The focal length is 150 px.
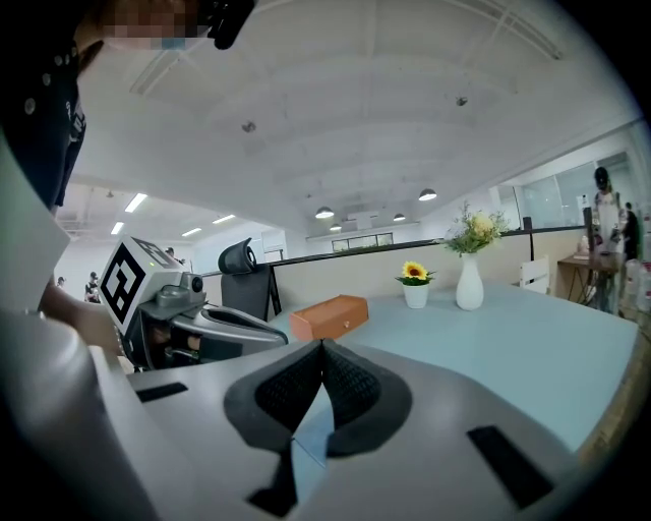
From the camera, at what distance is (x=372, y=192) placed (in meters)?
4.856

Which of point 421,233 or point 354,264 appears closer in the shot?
point 354,264

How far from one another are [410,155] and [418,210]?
2.628 m

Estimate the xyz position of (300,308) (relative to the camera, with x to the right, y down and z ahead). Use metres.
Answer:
(-0.122, 0.224, 0.748)

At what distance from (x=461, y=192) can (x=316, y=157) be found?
395.1 centimetres

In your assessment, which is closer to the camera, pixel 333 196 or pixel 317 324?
pixel 317 324

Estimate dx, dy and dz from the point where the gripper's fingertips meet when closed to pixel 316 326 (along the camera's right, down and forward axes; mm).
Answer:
(-15, 113, 289)

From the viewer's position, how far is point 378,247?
773 mm

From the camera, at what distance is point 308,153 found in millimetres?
3072

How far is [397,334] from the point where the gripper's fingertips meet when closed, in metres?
0.394

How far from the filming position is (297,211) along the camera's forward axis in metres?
5.291

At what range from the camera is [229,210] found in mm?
2798

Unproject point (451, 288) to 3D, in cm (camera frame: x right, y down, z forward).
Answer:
(64.3, 12.3, 64.9)

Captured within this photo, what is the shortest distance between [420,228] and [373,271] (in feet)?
19.957

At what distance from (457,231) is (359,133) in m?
3.476

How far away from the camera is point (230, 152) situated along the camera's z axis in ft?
7.603

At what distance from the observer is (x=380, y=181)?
169.61 inches

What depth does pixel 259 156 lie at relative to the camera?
290.3 centimetres

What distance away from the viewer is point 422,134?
253.0 centimetres

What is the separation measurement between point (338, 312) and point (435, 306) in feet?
1.284

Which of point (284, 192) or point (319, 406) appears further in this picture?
point (284, 192)

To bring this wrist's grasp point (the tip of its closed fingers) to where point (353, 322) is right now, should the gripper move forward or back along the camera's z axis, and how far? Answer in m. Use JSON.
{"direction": "forward", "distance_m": 0.372}

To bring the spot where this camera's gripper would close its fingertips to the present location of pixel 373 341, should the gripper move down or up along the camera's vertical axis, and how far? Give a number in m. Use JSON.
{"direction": "down", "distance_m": 0.160}

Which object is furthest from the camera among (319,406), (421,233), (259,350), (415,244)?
(421,233)

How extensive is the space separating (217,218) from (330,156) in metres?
4.238

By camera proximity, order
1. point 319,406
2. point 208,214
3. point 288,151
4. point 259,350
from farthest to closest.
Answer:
1. point 208,214
2. point 288,151
3. point 319,406
4. point 259,350

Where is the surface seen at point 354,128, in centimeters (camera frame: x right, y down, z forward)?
(60.3, -277.0, 251.0)
